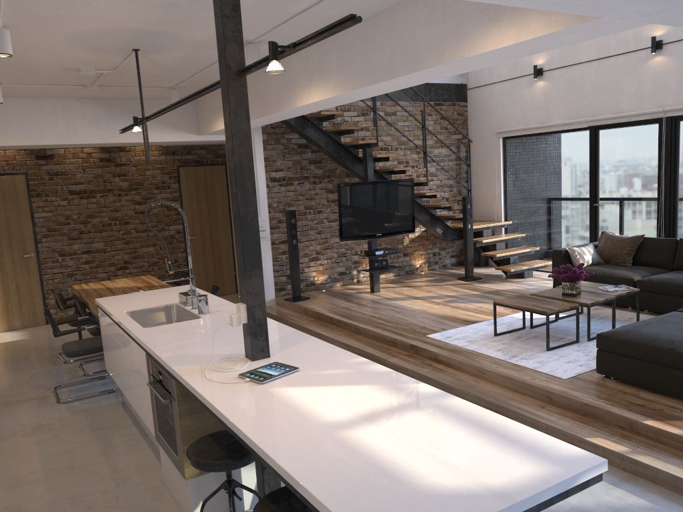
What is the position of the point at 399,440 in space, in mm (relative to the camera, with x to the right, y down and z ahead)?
(199, 599, 2021)

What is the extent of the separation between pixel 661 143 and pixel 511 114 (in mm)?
2373

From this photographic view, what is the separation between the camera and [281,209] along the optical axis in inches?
319

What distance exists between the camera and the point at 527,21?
2927mm

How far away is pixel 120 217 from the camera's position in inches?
343

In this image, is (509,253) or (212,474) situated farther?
(509,253)

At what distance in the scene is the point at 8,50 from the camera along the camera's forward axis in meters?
3.66

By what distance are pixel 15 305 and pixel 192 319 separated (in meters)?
5.09

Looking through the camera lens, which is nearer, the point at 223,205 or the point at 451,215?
the point at 451,215

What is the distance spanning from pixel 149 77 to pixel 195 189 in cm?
362

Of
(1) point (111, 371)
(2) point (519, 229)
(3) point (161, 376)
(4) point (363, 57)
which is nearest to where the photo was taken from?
(3) point (161, 376)

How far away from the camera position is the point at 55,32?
3.90 m

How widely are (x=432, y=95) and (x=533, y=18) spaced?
6.54 metres

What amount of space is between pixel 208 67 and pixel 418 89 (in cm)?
454

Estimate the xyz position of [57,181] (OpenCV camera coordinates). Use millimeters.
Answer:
(-3953, -1163, 8238)

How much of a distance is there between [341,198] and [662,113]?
12.8 feet

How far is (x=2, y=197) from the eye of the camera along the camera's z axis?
311 inches

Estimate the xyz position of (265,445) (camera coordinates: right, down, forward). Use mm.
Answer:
(-262, 625, 2047)

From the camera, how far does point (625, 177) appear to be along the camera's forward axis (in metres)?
7.54

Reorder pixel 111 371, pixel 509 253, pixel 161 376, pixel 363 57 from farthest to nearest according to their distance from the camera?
pixel 509 253
pixel 111 371
pixel 363 57
pixel 161 376

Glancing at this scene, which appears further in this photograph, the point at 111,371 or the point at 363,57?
the point at 111,371

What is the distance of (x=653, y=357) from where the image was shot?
157 inches

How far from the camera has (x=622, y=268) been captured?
6.68 meters
